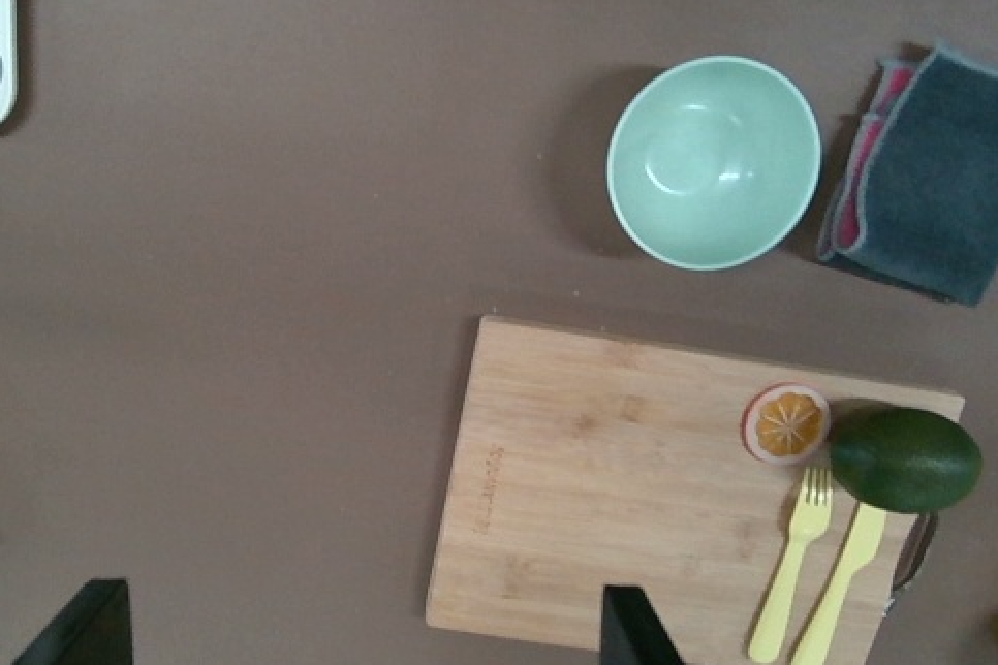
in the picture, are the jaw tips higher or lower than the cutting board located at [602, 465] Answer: lower
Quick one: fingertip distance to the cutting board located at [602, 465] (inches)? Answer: 16.0 inches
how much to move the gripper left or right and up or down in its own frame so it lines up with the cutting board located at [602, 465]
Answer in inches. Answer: right: 5.3 inches, down: 3.5 inches
